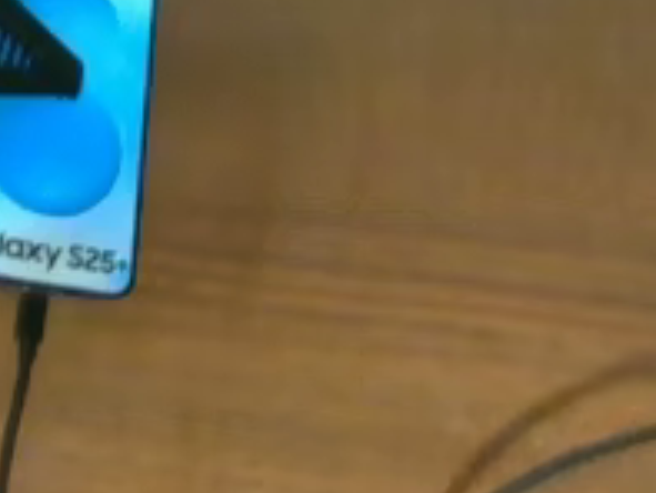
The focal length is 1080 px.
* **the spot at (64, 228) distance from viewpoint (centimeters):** 40.2
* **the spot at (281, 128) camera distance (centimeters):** 47.9
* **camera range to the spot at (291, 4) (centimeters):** 51.0
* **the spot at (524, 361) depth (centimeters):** 41.3
